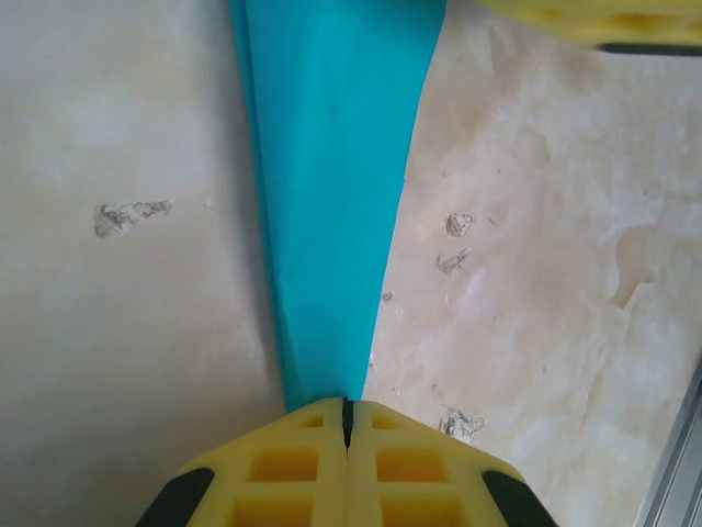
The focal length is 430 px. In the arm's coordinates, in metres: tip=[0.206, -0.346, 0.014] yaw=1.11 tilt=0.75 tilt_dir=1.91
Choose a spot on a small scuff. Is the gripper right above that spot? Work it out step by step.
Small scuff: pixel (121, 219)
Spot straight below the gripper: (337, 420)
Gap right in the image ≈ -0.045 m
Gap up in the image ≈ 0.041 m
Image right, in the arm's axes = (cos(yaw), sin(yaw)) = (cos(1.11), sin(1.11)) = (0.445, 0.896)
Image up, in the arm's axes = (-sin(yaw), cos(yaw)) = (-0.896, 0.445)
Move = gap right × image right + gap up × image up = -0.045 × (0.445, 0.896) + 0.041 × (-0.896, 0.445) = (-0.057, -0.022) m
Goal = tip + move = (0.206, -0.346) + (-0.057, -0.022) = (0.149, -0.368) m
Distance to move = √((-0.057)² + (-0.022)²) = 0.061 m
Lined up (within 0.02 m)? 0.061 ≥ 0.02, so no
